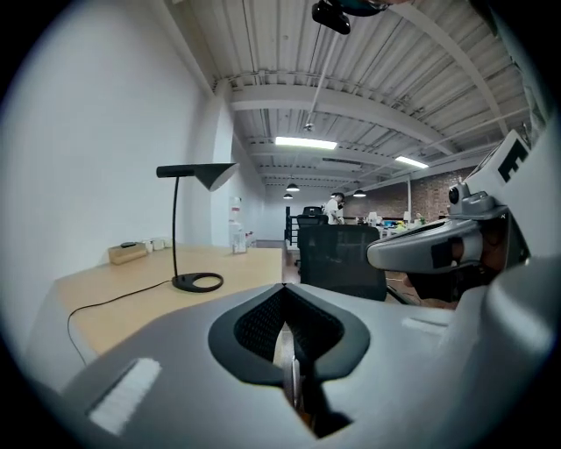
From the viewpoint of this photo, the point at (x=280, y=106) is 1.60 m away.
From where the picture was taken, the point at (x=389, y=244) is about 0.10 m away.
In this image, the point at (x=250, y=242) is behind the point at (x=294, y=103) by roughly 1.79 m.
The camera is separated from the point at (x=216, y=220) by 1.51 m.
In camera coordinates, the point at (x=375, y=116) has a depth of 1.54 m.
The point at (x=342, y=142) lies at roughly 3.15 m from the camera.
